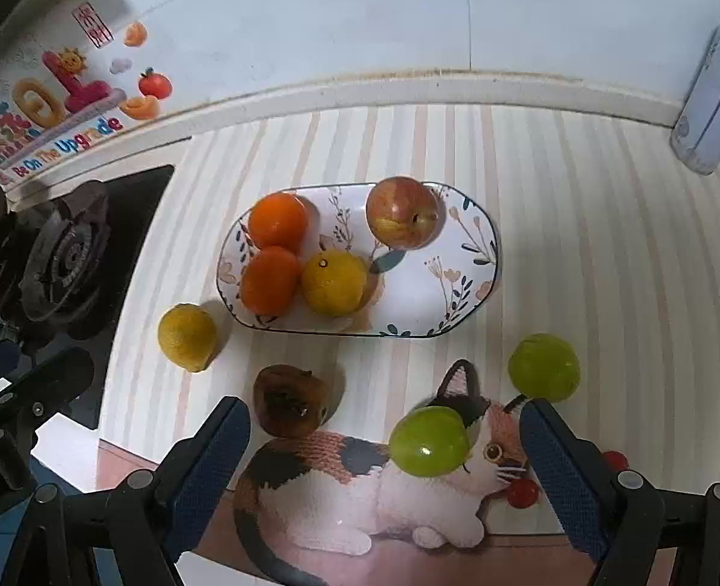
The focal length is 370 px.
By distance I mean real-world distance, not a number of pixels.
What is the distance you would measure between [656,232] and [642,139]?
0.490ft

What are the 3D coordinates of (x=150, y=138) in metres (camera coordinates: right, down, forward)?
(-0.372, -0.270, 0.545)

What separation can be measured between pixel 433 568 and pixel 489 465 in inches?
4.17

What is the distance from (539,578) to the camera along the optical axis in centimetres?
22.6

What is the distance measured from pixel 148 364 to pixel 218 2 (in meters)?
0.441

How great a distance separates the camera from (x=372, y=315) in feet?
1.118

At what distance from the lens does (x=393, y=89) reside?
433 millimetres

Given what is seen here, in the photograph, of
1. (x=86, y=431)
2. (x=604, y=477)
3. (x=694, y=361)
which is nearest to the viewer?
(x=604, y=477)

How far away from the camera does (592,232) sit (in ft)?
1.090

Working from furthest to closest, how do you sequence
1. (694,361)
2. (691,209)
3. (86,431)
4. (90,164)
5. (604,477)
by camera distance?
(90,164)
(86,431)
(691,209)
(694,361)
(604,477)

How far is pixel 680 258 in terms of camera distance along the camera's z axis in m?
0.295

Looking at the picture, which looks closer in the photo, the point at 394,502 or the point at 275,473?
the point at 394,502

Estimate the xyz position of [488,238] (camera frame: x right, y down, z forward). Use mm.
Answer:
(117, -51, 327)

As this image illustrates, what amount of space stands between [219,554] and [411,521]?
8.02 inches

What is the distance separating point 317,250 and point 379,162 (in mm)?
134

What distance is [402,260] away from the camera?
1.180ft

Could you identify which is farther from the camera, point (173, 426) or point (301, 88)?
point (301, 88)

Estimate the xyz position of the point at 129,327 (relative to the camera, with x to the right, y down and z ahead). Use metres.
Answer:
(-0.303, 0.043, 0.423)

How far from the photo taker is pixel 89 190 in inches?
19.67

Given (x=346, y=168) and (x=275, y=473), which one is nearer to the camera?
(x=275, y=473)

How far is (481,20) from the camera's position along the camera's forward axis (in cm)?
32.2

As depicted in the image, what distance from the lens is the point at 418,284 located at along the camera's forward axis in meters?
0.346

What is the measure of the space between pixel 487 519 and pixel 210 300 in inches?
14.25
